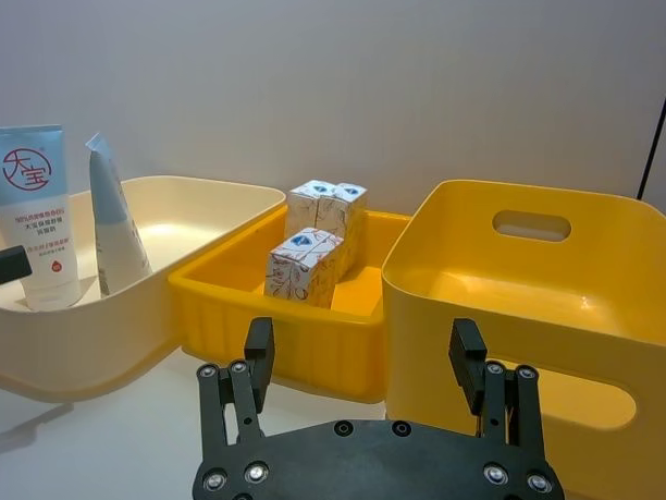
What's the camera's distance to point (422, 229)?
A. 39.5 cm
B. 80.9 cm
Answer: A. 39.5 cm
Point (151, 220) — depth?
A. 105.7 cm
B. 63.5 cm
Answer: B. 63.5 cm
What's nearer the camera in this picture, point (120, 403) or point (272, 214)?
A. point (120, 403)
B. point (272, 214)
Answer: A. point (120, 403)
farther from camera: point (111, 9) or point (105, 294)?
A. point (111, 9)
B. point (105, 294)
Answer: A. point (111, 9)
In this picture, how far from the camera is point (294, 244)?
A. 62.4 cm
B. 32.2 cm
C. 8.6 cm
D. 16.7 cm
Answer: B. 32.2 cm
